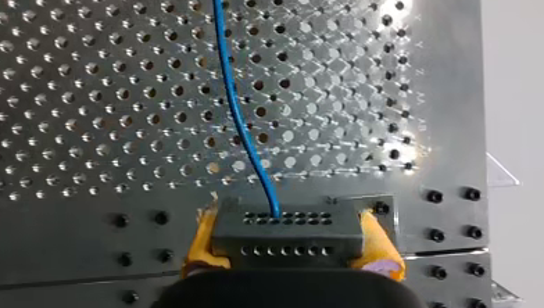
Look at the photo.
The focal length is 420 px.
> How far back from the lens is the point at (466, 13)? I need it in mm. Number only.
315
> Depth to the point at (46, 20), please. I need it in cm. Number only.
31.1
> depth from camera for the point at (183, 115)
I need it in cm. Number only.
32.0
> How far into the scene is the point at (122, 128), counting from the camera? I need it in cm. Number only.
31.7
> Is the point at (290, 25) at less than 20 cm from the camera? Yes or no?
no
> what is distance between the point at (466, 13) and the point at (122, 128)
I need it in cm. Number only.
27.1
